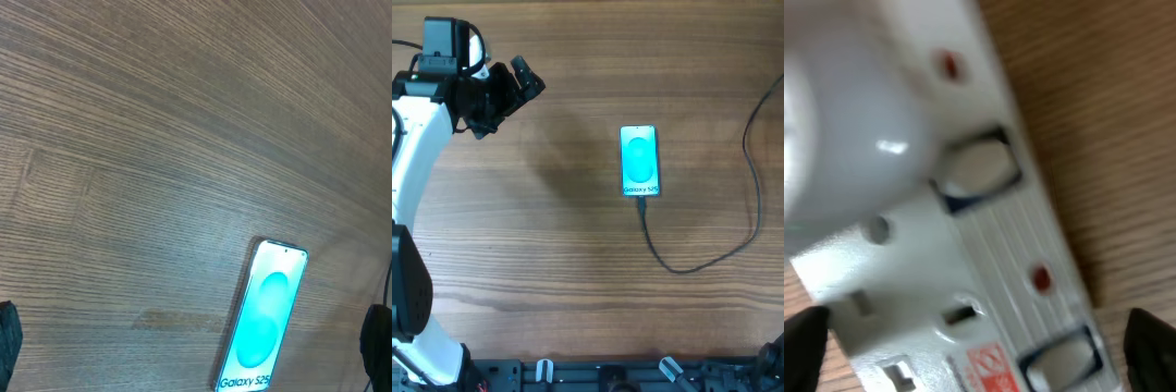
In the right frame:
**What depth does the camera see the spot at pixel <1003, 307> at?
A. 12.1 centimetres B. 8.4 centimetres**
B. 8.4 centimetres

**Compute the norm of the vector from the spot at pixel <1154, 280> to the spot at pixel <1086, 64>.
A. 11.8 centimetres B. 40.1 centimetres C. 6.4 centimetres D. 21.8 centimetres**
C. 6.4 centimetres

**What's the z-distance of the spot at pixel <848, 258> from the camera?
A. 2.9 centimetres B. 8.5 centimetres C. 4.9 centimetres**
B. 8.5 centimetres

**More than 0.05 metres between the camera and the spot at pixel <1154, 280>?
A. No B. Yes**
B. Yes

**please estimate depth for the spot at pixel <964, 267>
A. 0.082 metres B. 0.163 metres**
A. 0.082 metres

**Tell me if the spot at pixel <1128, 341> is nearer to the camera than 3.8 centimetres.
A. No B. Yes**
A. No

